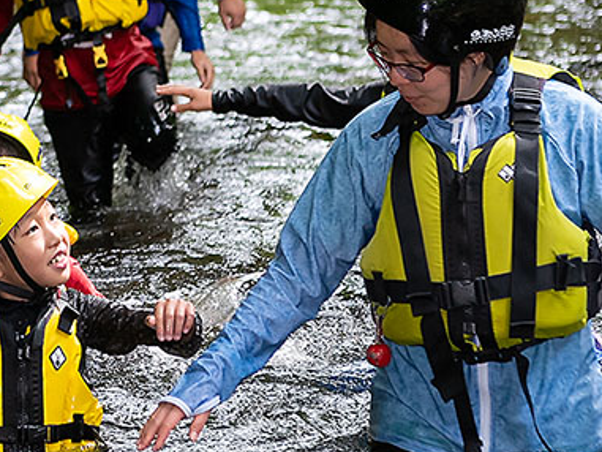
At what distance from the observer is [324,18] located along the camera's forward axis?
11.3 m

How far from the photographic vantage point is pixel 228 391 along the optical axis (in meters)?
4.02

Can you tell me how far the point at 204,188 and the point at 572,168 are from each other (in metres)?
4.16

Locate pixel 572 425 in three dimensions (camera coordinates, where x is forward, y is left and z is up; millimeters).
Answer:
(4156, -671, -497)

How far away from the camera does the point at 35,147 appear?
18.1 feet

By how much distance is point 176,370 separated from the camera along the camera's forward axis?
6.02 meters

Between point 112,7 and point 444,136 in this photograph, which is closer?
point 444,136

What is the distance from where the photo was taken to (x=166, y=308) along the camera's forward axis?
449 cm

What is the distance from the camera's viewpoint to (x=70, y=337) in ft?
15.5

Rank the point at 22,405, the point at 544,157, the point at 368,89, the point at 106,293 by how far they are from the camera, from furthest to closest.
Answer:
1. the point at 106,293
2. the point at 368,89
3. the point at 22,405
4. the point at 544,157

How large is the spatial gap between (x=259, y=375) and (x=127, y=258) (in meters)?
1.38

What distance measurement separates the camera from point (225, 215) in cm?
754

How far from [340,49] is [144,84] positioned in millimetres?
3437

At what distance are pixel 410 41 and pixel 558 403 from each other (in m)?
0.99

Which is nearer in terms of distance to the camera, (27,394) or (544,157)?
(544,157)

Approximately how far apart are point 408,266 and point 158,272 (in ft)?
9.86

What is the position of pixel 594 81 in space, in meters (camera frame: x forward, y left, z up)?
(9.15, -1.61, 0.80)

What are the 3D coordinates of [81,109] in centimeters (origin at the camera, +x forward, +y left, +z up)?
(717, 98, 52)

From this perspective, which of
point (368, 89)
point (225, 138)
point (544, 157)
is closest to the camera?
point (544, 157)

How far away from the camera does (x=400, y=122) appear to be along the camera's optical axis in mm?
3988

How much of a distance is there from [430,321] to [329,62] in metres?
6.10

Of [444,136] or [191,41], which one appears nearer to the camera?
[444,136]

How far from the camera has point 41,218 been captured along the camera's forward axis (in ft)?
15.2
